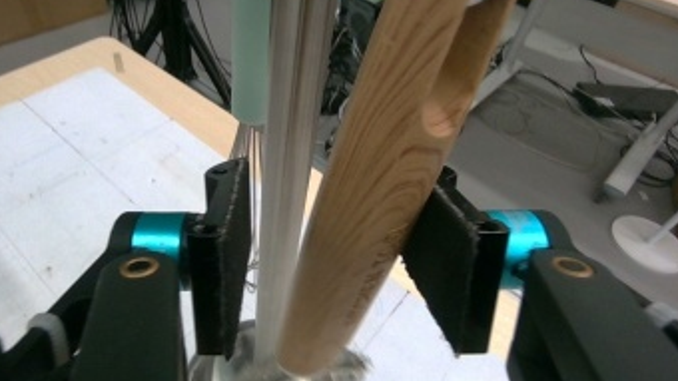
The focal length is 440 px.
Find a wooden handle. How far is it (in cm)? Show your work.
Pixel: (395, 126)
Edge pixels: (342, 124), (441, 166)
Size in the image = √((441 - 342)² + (166 - 124)²) = 108 px
True size ≈ 2.1 cm
Depth = focal length · true size / size in the image = 440 · 2.1 / 108 = 8.6 cm
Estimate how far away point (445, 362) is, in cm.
41.1
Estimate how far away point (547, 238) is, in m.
0.078
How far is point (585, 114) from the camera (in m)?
1.791
